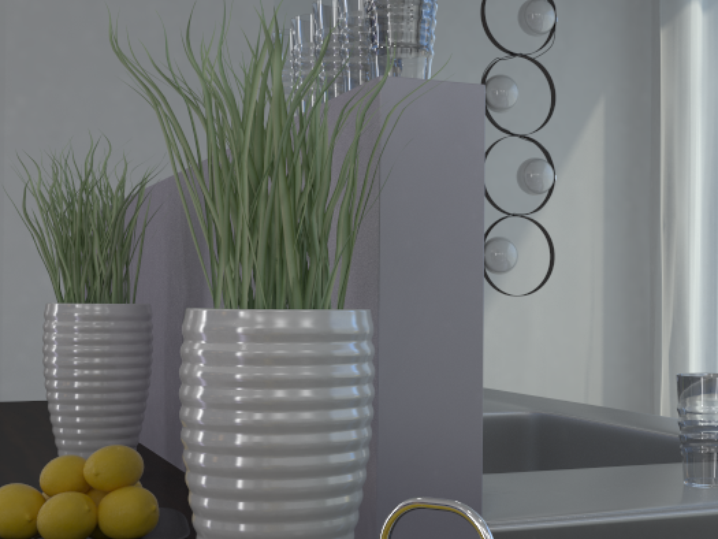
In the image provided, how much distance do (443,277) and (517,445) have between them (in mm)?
1191

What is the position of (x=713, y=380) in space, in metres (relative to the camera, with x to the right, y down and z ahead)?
(0.37, 0.12, 1.24)

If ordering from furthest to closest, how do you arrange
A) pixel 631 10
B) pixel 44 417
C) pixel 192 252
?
pixel 631 10 → pixel 44 417 → pixel 192 252

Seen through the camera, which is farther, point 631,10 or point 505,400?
point 631,10

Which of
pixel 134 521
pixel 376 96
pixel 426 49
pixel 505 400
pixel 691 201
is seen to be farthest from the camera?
pixel 691 201

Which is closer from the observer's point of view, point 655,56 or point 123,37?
point 123,37

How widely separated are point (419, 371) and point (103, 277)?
0.80 m

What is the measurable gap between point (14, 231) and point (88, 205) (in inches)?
104

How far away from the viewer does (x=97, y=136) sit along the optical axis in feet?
14.2

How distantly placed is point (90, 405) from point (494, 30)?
14.5 feet

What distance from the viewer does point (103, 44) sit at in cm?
435

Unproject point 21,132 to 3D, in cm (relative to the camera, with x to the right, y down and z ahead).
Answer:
(-114, -46, 425)

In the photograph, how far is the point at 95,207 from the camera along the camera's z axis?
1.73 metres

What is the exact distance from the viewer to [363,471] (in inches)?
36.9

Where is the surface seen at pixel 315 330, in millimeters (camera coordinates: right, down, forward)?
(-31, 44, 889)

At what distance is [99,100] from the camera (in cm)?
434

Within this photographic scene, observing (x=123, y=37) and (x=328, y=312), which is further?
(x=123, y=37)

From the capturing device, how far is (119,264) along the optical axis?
1.75 metres

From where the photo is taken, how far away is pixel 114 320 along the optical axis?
1705 mm

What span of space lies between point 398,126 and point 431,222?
0.29 feet

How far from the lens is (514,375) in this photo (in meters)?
5.80

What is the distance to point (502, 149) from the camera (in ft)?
19.0

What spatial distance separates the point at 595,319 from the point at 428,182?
503cm
